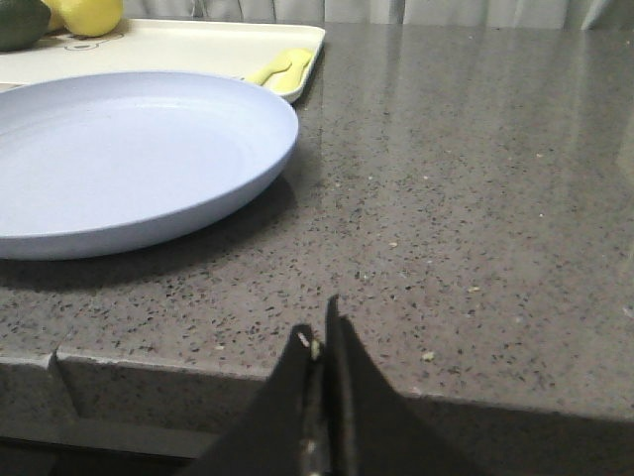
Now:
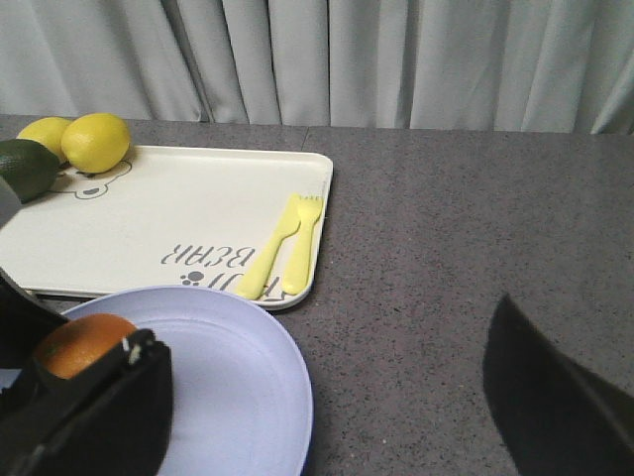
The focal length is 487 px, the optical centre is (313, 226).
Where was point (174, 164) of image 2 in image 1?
[166, 34]
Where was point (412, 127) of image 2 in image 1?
[405, 23]
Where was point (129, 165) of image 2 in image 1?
[121, 34]
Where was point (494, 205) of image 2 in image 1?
[485, 63]
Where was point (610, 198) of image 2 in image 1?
[598, 62]
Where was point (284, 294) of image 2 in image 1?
hidden
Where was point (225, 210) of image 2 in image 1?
[216, 58]
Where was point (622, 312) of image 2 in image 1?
[610, 117]
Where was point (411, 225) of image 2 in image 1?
[402, 71]
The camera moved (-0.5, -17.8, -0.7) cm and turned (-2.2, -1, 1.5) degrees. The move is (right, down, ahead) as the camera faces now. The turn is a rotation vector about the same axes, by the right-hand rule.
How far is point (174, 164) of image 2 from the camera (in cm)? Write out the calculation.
In image 1: (166, 34)
Lens distortion: small
Corrected for the turn = (166, 34) rotated by (2.2, 1, -1.5) degrees = (168, 17)
Parallax in y = 17 - 164 = -147 px
Pixels from centre = 17 - 226 = -209 px
Depth = (focal length * move down - pixels from centre * move ahead) / parallax = (487 * (-17.8) - (-209) * (-0.7)) / (-147) = (-8668.6 - 146.3) / (-147) = -8814.9 / (-147) = 60.0 cm
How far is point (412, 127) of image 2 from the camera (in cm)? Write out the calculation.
In image 1: (405, 23)
Lens distortion: small
Corrected for the turn = (405, 23) rotated by (2.2, 1, -1.5) degrees = (410, -3)
Parallax in y = -3 - 127 = -130 px
Pixels from centre = -3 - 226 = -229 px
Depth = (focal length * move down - pixels from centre * move ahead) / parallax = (487 * (-17.8) - (-229) * (-0.7)) / (-130) = (-8668.6 - 160.3) / (-130) = -8828.9 / (-130) = 67.9 cm
